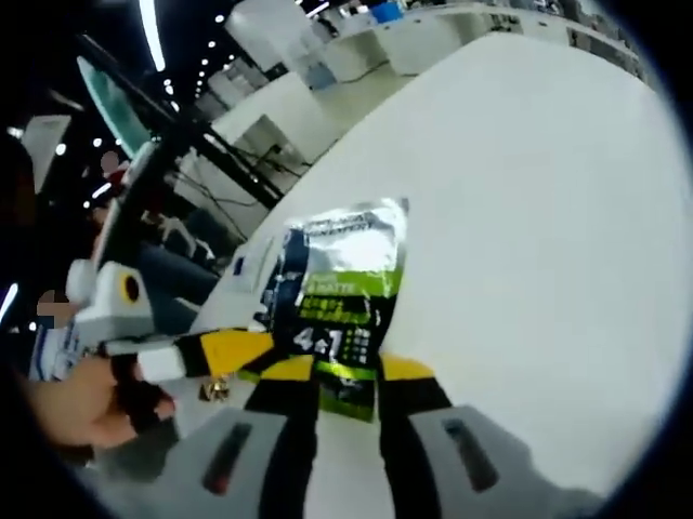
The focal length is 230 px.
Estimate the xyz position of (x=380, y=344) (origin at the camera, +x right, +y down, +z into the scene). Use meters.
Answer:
(0.019, 0.052, 0.126)

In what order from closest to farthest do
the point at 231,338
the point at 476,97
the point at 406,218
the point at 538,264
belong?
the point at 538,264 → the point at 231,338 → the point at 406,218 → the point at 476,97

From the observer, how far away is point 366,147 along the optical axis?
0.754ft

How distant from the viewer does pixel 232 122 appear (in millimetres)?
1318

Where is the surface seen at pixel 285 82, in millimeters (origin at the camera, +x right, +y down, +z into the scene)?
(-456, -1274, 1247)

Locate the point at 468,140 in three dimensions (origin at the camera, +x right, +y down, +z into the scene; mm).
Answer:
(110, -107, 166)

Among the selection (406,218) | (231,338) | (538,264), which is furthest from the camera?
(406,218)

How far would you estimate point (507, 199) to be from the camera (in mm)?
125

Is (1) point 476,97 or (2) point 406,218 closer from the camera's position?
(2) point 406,218

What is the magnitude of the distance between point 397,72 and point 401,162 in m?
2.738

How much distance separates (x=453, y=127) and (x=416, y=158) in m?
0.060

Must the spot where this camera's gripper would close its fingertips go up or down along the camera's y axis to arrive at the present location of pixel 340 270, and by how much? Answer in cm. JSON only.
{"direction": "up", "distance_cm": 4.5}

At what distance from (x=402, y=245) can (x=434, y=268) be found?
0.095 feet

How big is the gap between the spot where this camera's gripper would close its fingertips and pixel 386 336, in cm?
1.4

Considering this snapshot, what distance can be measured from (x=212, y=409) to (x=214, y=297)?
0.444 feet

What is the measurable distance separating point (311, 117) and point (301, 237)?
169.5cm

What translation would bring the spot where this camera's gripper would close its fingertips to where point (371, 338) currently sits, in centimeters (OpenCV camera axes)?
(0.3, -0.6, 0.2)

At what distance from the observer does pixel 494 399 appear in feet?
0.263

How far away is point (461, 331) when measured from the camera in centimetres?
10.8

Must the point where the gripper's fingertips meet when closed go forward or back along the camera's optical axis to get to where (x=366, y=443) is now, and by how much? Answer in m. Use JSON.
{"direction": "back", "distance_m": 0.029}

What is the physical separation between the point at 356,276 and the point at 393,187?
0.082 meters

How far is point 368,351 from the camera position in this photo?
0.414 feet

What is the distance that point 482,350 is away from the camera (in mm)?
97

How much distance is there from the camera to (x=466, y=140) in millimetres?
167

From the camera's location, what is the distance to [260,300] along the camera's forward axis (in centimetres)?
19.6

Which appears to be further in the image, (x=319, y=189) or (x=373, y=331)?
(x=319, y=189)
